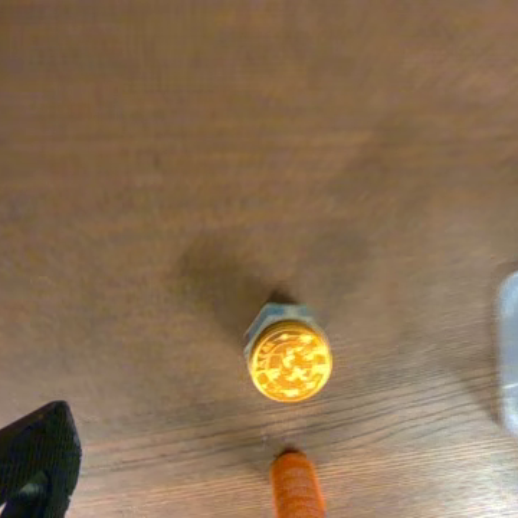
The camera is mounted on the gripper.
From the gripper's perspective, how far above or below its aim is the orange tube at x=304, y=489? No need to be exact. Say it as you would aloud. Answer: Fifteen centimetres down
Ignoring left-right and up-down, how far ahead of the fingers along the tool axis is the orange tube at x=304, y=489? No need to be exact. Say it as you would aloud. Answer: Ten centimetres
